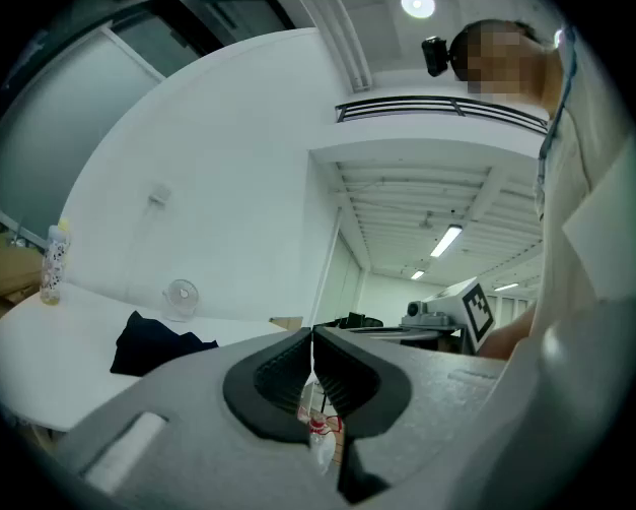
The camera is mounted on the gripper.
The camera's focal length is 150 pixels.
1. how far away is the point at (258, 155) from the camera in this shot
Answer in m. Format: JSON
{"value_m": 0.936}
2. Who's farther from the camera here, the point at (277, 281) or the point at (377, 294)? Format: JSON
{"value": "point at (377, 294)"}
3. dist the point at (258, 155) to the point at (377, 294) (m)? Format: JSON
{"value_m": 5.136}
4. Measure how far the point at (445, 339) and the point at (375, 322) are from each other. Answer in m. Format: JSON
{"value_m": 2.359}
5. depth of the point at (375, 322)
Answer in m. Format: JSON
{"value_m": 2.146}
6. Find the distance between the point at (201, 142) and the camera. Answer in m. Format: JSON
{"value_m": 0.577}
